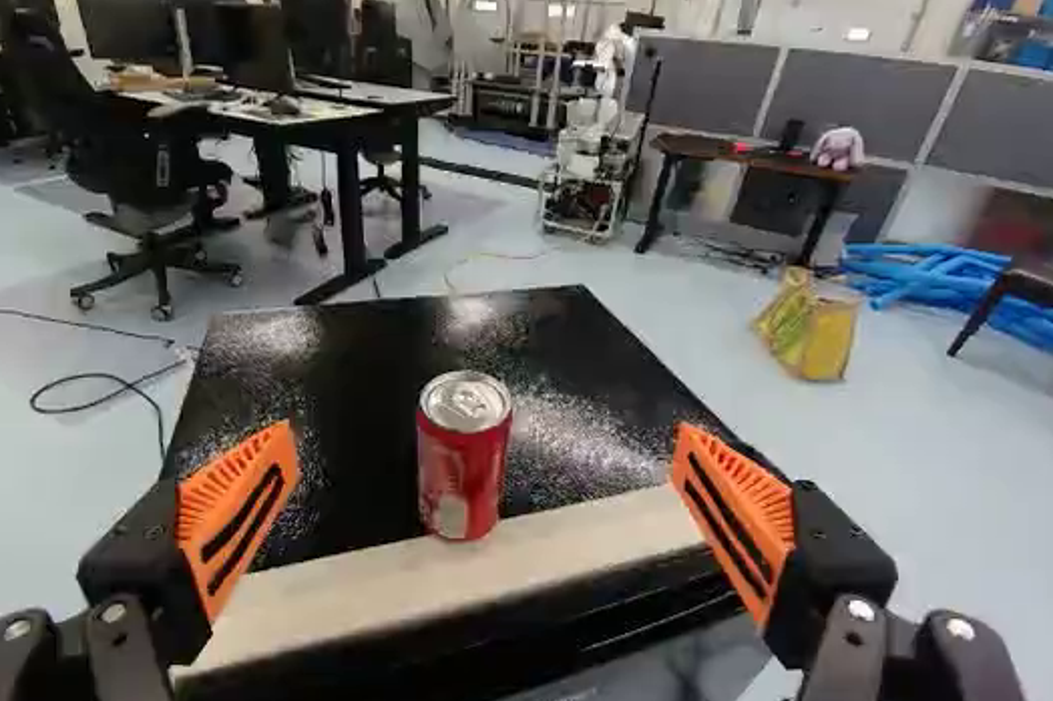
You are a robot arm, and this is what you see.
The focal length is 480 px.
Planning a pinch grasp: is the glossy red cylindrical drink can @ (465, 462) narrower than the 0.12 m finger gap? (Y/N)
Y
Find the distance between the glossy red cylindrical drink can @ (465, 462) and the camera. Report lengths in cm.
28 cm
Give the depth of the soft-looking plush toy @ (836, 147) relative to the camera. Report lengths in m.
2.44 m
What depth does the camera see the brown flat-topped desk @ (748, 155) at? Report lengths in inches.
103 in
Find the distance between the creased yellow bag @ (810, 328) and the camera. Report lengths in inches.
75 in
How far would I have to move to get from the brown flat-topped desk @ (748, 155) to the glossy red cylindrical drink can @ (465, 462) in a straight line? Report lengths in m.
2.95 m
